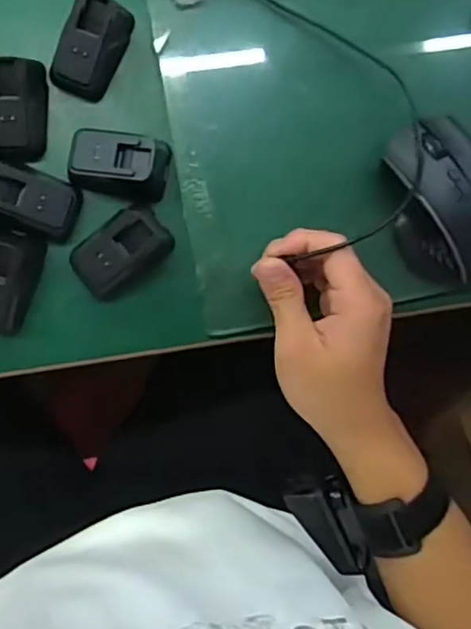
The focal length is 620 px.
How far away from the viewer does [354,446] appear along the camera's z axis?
1.335ft

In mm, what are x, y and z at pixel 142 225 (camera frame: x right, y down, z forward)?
(-62, -60, 401)

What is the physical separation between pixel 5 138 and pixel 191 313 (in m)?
0.176

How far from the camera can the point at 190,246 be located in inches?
17.46

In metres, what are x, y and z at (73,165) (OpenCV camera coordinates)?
(-0.112, -0.104, 0.410)

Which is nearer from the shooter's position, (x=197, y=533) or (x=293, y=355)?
(x=293, y=355)

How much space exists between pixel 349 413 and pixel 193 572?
0.486 ft

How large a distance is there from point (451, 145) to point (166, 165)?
194 millimetres

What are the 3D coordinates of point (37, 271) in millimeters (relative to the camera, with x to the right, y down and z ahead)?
(-141, -32, 427)

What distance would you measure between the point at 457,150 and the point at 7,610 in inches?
16.80

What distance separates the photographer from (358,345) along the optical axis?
0.381 meters

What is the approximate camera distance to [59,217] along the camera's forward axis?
0.407 metres

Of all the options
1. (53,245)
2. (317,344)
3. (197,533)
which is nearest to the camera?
(317,344)

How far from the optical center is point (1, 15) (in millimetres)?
431

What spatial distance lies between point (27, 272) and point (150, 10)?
0.678 ft

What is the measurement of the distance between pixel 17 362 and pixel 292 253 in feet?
0.661

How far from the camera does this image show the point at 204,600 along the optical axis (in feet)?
1.307

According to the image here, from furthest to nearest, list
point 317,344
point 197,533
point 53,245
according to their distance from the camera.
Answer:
point 197,533 → point 53,245 → point 317,344

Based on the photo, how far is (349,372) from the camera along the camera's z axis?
389 mm

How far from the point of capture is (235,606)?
1.284 feet

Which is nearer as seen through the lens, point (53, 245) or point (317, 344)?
point (317, 344)

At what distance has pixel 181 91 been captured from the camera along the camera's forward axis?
43.2 cm
